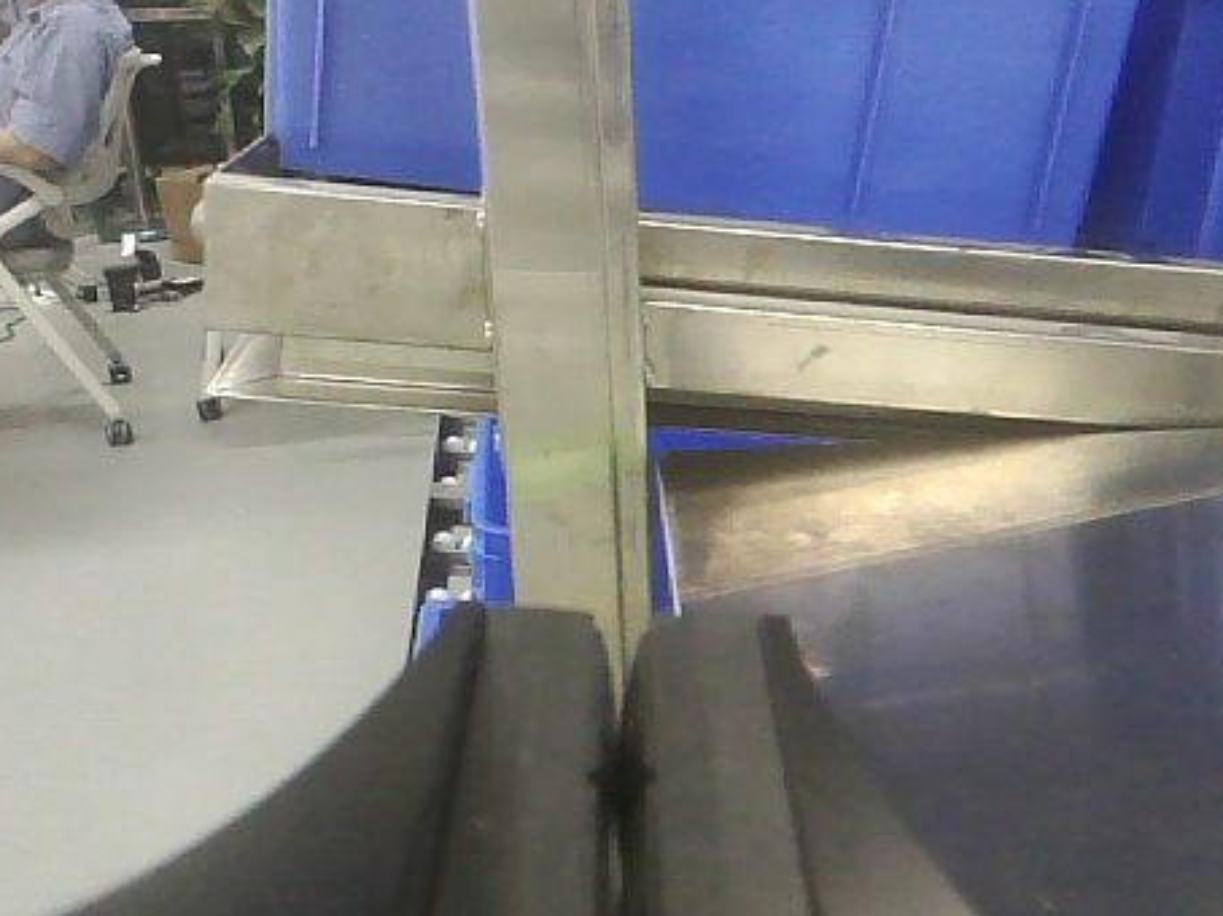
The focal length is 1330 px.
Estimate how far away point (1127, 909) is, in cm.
30.4
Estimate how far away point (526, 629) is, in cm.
10.9
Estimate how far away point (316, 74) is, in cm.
67.7
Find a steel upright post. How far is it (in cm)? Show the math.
Pixel: (550, 203)
Edge pixels: (485, 240), (638, 230)
Size in the image = √((638 − 485)² + (240 − 230)²) = 153 px
True size ≈ 6.4 cm
Depth = focal length × true size / size in the image = 1330 × 6.4 / 153 = 55.6 cm
